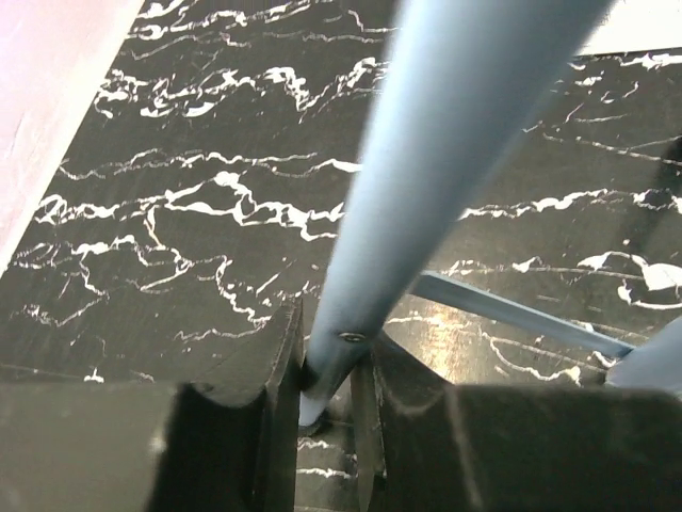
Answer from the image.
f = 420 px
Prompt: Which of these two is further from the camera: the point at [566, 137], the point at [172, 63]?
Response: point at [172, 63]

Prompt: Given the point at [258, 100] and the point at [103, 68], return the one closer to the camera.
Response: point at [258, 100]

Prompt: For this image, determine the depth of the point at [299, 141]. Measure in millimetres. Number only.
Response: 306

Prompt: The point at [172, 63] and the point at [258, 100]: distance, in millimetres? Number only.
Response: 126

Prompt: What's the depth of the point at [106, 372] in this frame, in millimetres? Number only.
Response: 264

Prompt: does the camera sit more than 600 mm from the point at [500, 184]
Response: No.

